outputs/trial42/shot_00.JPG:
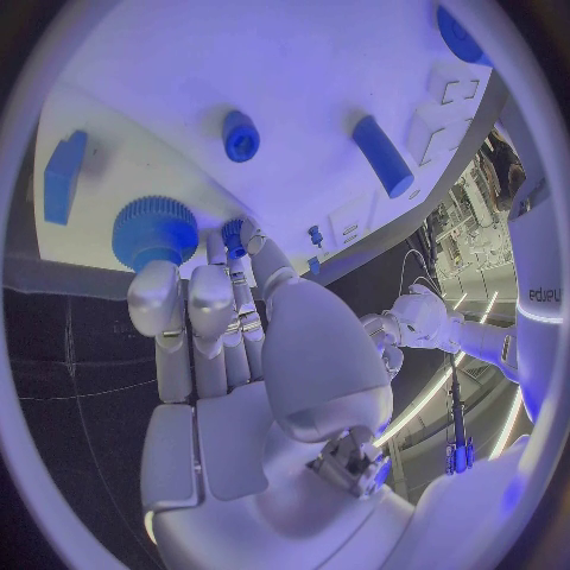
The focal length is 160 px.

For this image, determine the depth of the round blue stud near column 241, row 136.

4.5 centimeters

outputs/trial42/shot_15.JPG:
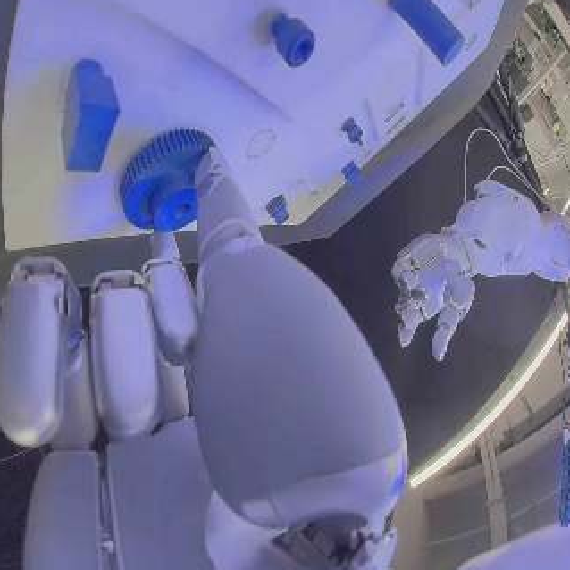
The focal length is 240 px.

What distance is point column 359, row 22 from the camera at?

9.1 centimeters

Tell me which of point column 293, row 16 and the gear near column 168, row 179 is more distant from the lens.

the gear near column 168, row 179

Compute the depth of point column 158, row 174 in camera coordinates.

10.1 centimeters

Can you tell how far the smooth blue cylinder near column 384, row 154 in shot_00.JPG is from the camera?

6.0 centimeters

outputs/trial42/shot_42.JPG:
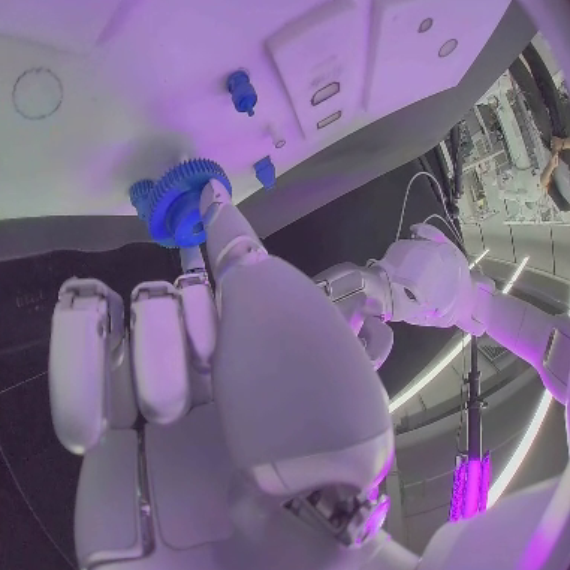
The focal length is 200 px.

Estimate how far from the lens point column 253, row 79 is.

9.5 centimeters

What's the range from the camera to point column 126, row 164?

9.5 centimeters

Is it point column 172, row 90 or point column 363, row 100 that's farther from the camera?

point column 363, row 100

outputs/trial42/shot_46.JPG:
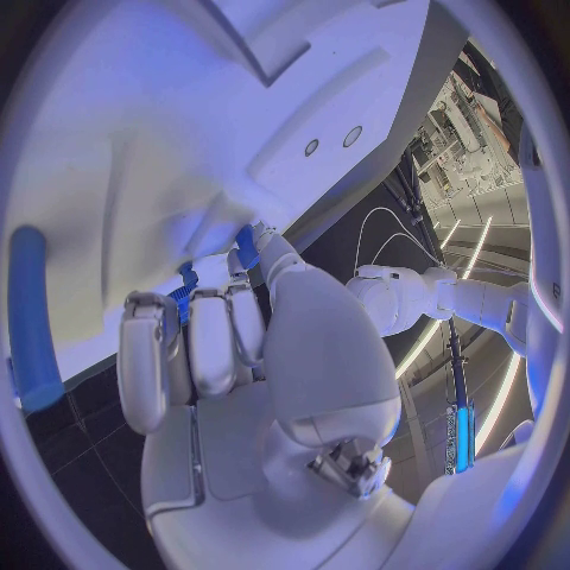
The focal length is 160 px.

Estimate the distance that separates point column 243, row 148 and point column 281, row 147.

2.4 centimeters

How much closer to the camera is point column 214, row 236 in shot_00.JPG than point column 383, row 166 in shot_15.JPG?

31.7 centimeters

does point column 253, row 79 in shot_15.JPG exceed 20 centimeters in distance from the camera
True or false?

false

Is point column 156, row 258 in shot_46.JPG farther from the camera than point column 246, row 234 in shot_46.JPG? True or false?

false

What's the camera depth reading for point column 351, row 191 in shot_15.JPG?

44.2 centimeters

